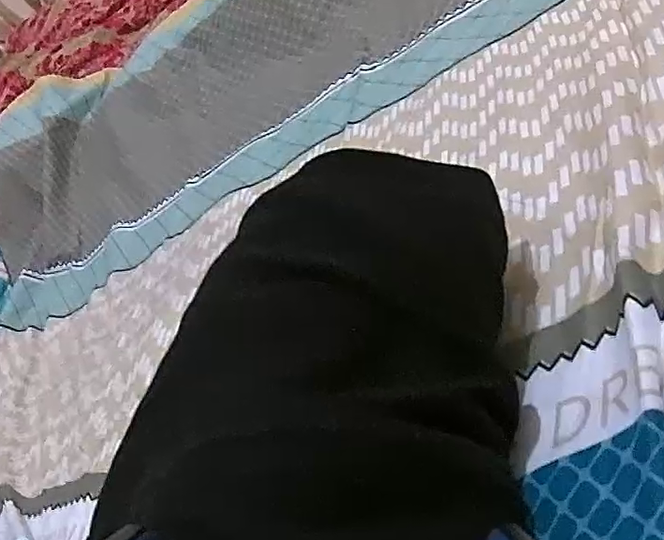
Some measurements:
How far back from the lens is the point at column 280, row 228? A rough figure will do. 10 inches
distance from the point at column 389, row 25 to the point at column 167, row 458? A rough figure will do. 21 inches
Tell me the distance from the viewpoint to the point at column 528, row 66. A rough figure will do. 16 inches
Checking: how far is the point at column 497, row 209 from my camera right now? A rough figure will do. 11 inches
